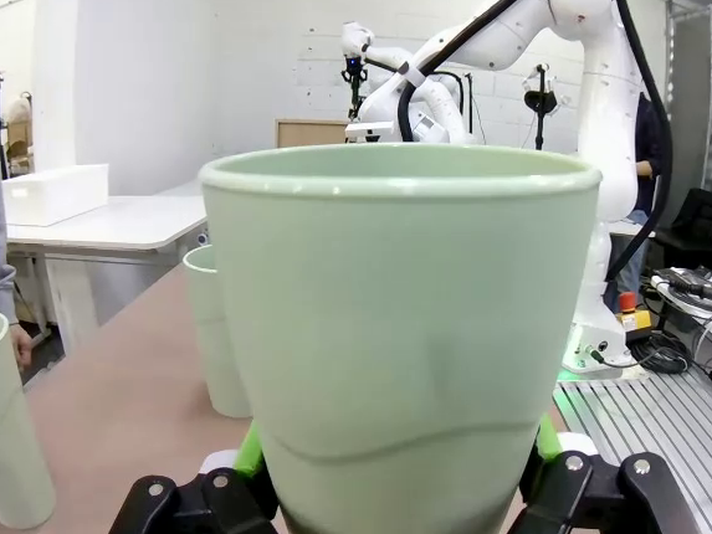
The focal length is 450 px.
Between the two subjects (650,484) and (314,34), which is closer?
(650,484)

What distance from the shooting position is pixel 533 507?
7.7cm

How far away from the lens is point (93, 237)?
1.037 meters

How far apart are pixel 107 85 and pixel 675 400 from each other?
238.0cm

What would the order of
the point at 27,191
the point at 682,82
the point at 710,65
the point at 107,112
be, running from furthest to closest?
the point at 682,82 → the point at 710,65 → the point at 107,112 → the point at 27,191

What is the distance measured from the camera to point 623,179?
0.616 m

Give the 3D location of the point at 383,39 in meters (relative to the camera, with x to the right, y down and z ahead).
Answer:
(0.207, -1.711, 3.095)

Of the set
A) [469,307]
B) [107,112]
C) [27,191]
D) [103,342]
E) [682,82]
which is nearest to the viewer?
[469,307]

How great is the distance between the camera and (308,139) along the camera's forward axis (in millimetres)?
2121

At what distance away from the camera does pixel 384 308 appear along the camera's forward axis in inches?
2.36

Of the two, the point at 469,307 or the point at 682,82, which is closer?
the point at 469,307

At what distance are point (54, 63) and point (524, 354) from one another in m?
2.167

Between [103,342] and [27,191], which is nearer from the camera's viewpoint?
[103,342]

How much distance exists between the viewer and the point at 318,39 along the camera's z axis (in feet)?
10.144

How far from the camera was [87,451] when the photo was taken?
0.345 metres

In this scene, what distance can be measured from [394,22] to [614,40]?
2904mm

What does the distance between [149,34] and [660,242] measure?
323.9cm

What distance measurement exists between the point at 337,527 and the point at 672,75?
4449mm

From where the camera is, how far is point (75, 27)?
1.467 metres

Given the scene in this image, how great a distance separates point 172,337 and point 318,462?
559mm

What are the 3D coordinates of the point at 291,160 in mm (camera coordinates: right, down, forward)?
(-16, -26, 108)

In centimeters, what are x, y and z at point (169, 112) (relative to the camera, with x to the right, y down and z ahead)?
(-111.5, -92.9, 244.4)

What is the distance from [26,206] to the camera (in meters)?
1.140
